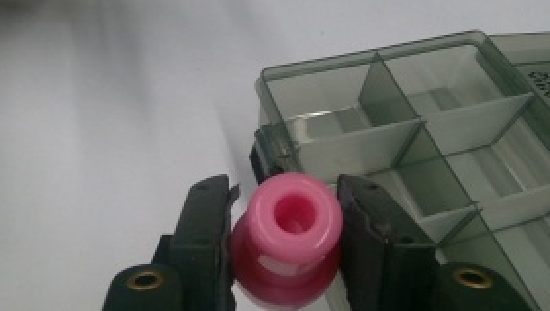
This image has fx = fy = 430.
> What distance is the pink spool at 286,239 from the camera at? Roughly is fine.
approximately 0.08 m
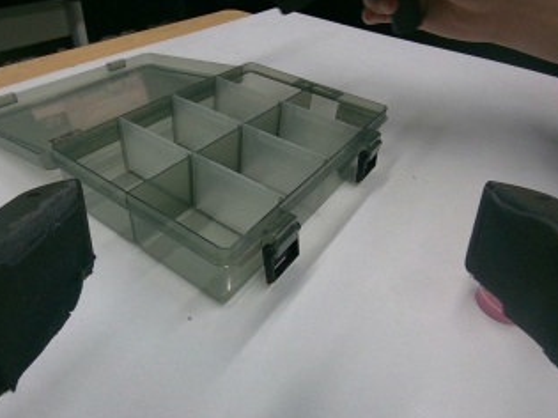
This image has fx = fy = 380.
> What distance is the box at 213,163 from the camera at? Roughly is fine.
approximately 0.21 m
